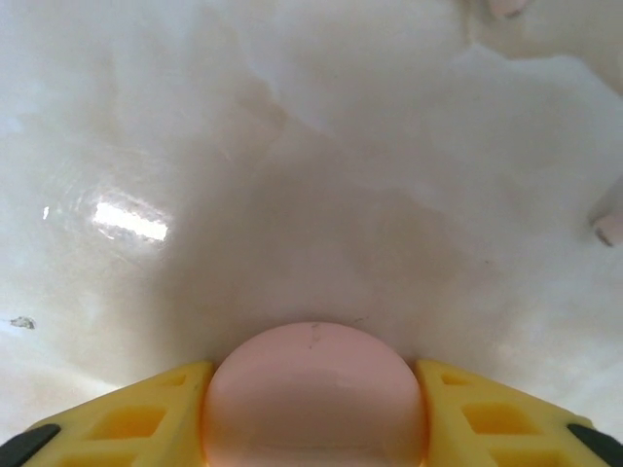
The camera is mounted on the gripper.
estimated depth of the pink earbud seen at column 608, row 226 - 0.076 metres
measured distance the point at column 620, row 195 to the pink earbud seen at column 608, row 226 - 0.007 metres
line length the point at column 519, row 84 to the pink case seen at column 313, row 394 - 0.068 metres
more distant of the pink case seen at column 313, row 394 / the point at column 18, row 400 - The point at column 18, row 400
distance the point at column 18, row 400 to the point at column 265, row 157 - 0.090 metres
the point at column 265, row 157 depth estimate - 0.072 metres
the point at column 430, row 159 distance from viewpoint - 0.072 metres
